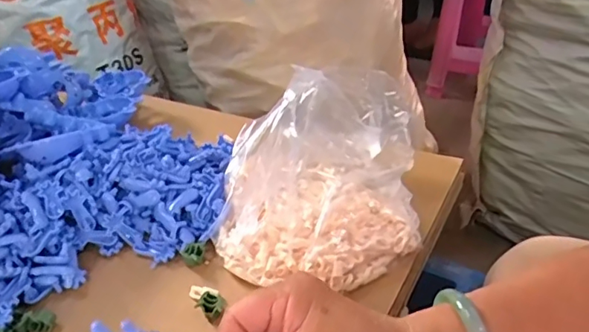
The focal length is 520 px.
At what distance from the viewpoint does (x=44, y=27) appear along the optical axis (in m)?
0.973

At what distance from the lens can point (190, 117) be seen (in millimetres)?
681

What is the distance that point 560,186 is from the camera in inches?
33.93

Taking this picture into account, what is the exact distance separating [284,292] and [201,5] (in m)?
0.782

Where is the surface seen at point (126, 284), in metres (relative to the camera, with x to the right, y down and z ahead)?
(-0.143, 0.101, 0.448)

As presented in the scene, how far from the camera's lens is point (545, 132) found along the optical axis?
0.851 meters

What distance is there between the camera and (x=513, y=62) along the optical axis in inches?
35.16

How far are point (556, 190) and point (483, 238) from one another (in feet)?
0.901

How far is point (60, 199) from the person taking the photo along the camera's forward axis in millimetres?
461

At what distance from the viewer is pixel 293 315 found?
28.0 centimetres

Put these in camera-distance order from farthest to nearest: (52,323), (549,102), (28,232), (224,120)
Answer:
(549,102) → (224,120) → (28,232) → (52,323)

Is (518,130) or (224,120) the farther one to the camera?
(518,130)

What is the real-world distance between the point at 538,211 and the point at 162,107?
2.186ft

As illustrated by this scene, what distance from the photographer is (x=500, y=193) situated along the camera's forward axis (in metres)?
0.998

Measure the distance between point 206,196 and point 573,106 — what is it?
23.55 inches

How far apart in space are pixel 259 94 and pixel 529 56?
0.457 meters

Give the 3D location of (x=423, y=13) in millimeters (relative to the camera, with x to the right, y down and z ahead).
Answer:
(561, -661, 2280)

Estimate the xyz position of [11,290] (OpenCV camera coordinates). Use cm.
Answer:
(-22.5, 9.9, 41.7)

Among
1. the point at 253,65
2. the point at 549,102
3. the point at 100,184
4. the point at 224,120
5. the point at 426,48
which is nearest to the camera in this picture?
the point at 100,184

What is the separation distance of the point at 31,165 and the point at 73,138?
0.046m

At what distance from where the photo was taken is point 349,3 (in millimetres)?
925

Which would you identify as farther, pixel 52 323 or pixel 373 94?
pixel 373 94

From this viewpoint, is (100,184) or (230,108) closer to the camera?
(100,184)
